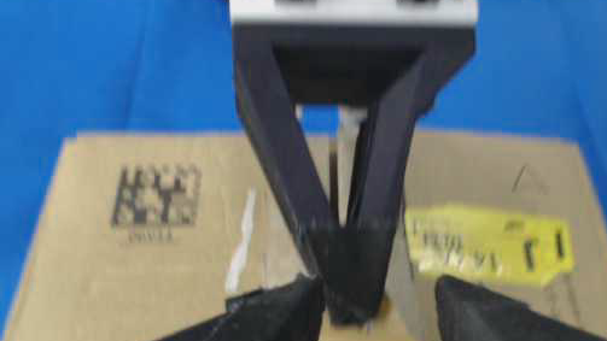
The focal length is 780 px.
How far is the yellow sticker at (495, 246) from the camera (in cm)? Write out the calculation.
Real size ≈ 6.1 cm
Endpoints: (408, 237), (574, 254)
Size in pixels = sqrt((574 - 408)^2 + (254 - 237)^2) = 167 px
Depth = focal length * real size / size in pixels = 780 * 6.1 / 167 = 28.5 cm
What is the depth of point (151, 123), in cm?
47.0
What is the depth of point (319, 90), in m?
0.230
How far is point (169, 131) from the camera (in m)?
0.466
